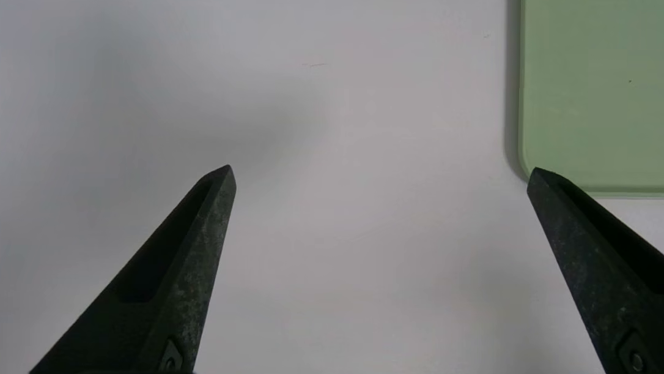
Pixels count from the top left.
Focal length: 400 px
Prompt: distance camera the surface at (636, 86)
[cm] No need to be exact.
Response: roughly 28 cm

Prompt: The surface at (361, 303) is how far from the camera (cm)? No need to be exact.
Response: roughly 29 cm

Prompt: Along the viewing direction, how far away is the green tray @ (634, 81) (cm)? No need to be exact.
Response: roughly 28 cm

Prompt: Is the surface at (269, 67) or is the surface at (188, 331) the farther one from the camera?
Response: the surface at (269, 67)

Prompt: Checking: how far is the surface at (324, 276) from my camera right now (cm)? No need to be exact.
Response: roughly 29 cm

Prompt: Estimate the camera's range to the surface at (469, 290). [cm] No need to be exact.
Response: roughly 29 cm

